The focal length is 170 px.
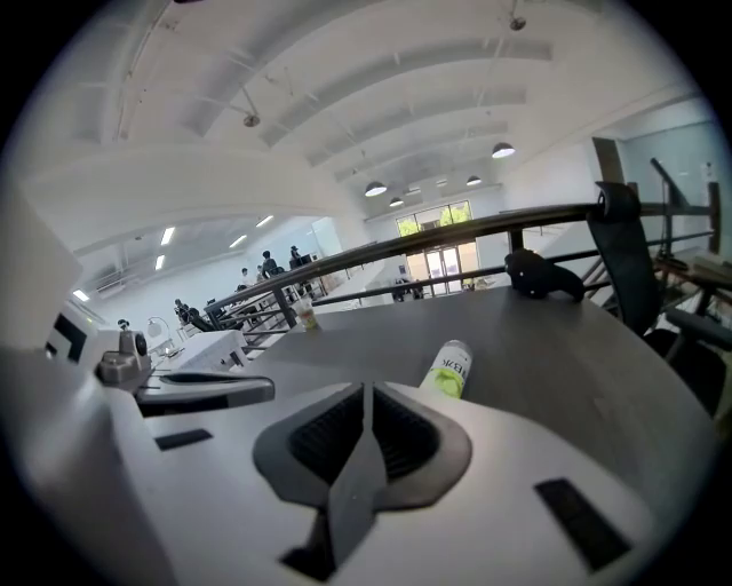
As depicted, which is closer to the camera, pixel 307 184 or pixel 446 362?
pixel 446 362

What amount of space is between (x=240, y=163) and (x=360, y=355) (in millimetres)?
3793

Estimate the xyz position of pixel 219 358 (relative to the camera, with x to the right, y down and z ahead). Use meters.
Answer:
(-1.156, 0.485, 1.066)

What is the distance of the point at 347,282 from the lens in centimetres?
506.0

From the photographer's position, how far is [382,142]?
356.5 cm

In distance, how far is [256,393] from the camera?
11.4 cm

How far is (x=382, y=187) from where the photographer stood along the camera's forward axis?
358.1cm

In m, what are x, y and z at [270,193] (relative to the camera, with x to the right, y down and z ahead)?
(-1.896, -2.017, 2.851)

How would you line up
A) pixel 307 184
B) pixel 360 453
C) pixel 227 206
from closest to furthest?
1. pixel 360 453
2. pixel 227 206
3. pixel 307 184

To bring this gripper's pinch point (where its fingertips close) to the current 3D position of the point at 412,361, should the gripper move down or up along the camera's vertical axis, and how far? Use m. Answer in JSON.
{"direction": "down", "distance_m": 0.102}

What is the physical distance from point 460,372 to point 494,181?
7489 millimetres

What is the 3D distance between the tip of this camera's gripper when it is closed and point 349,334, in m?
0.53

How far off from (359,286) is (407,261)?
3.54 meters

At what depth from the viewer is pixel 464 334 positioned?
0.42 m

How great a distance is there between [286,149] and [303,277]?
3941mm

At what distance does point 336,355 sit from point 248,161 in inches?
151.90

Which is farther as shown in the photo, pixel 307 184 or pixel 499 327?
pixel 307 184

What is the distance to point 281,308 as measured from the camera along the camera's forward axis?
119.0cm

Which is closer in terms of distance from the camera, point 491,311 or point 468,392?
point 468,392

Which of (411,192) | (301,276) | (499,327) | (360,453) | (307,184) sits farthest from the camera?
(411,192)

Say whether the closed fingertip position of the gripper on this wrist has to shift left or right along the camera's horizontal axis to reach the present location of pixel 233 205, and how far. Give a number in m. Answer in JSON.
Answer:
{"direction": "left", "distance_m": 2.110}

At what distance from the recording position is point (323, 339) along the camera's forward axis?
0.65m

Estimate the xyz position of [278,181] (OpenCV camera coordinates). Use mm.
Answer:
(-1866, -2429, 3020)

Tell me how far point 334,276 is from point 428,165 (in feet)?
16.15

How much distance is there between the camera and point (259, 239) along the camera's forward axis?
5591 mm

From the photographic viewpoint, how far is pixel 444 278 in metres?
0.80

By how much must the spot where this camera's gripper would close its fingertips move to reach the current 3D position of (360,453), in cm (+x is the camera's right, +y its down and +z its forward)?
(-0.3, 18.7, 10.5)
